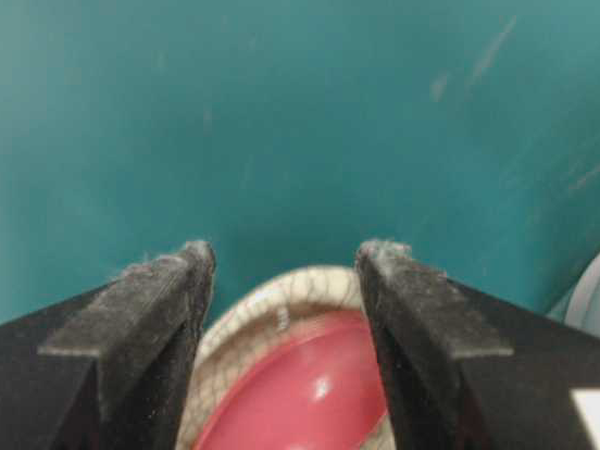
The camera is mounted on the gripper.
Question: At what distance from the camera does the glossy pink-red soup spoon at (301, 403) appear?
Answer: Maybe 17.4cm.

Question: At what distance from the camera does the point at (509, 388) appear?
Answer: Maybe 7.9cm.

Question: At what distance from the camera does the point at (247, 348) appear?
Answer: Maybe 16.6cm.

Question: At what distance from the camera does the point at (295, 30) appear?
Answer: Maybe 18.3cm.

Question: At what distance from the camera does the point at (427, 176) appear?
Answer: Maybe 20.5cm.

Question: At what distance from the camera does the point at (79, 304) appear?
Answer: Maybe 10.3cm.

